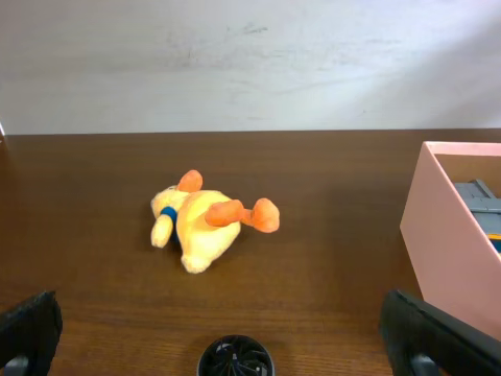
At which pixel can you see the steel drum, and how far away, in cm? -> No steel drum visible
